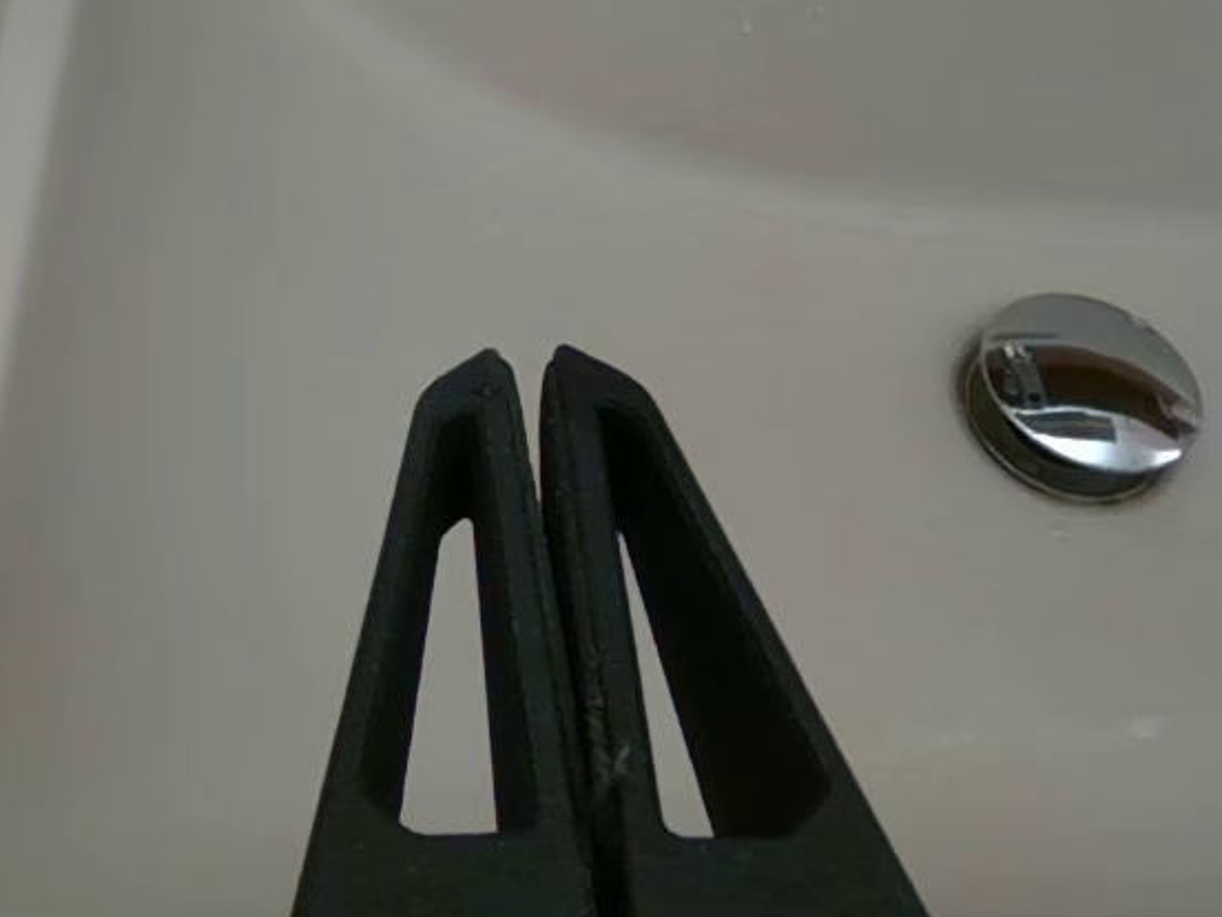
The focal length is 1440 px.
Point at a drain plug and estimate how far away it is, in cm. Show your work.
Location: (1083, 395)
Endpoints: (988, 319), (1166, 479)
Apparent span = √((1166 - 988)² + (479 - 319)²) = 239 px
Physical span ≈ 6.4 cm
Distance = focal length × physical span / apparent span = 1440 × 6.4 / 239 = 38.6 cm
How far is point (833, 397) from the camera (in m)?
0.411
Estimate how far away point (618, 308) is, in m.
0.418
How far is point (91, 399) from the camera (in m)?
0.291
